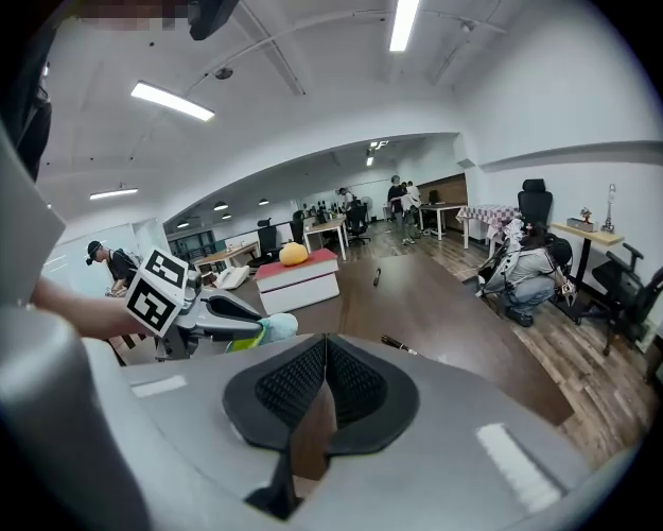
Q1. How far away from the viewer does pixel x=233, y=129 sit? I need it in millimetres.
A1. It's 2290mm away.

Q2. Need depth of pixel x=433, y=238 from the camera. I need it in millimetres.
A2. About 3343mm.

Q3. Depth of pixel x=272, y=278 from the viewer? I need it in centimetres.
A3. 47.8cm, roughly.

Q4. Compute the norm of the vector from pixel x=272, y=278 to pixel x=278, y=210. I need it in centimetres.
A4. 530.4cm

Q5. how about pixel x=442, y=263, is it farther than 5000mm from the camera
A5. no

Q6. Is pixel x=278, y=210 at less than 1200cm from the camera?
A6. yes

